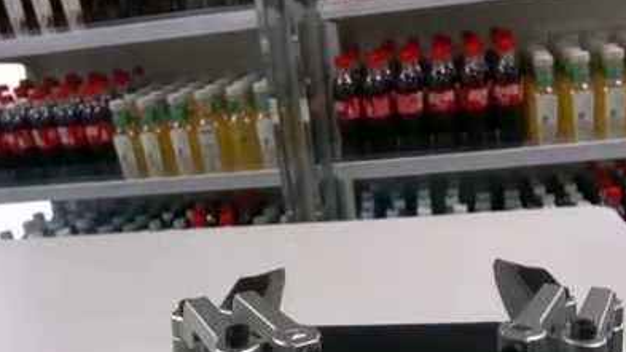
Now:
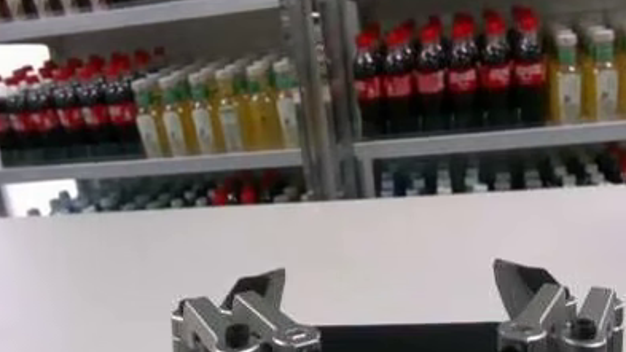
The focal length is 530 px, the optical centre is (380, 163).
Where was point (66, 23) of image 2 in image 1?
[43, 42]
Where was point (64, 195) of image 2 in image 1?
[39, 216]
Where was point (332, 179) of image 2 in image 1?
[311, 199]
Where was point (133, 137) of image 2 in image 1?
[109, 158]
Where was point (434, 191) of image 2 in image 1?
[414, 212]
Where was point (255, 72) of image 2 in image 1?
[234, 92]
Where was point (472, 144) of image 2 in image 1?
[452, 164]
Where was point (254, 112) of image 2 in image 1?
[233, 132]
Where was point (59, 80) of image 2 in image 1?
[35, 100]
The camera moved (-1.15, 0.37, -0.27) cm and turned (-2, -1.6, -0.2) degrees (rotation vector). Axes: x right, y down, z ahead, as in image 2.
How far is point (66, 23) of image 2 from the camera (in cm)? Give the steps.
Same point in image 1: (43, 42)
Lens distortion: small
Without the rotation = (43, 42) rotated by (2, 1.6, 0.2) degrees = (61, 23)
Shift in x = 61 − 66 = -5 px, too small to triangulate
Estimated depth ≈ 125.1 cm
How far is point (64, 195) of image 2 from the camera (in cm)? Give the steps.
Same point in image 1: (39, 216)
Lens distortion: small
Without the rotation = (39, 216) rotated by (2, 1.6, 0.2) degrees = (60, 195)
Shift in x = 60 − 64 = -4 px, too small to triangulate
Estimated depth ≈ 159.9 cm
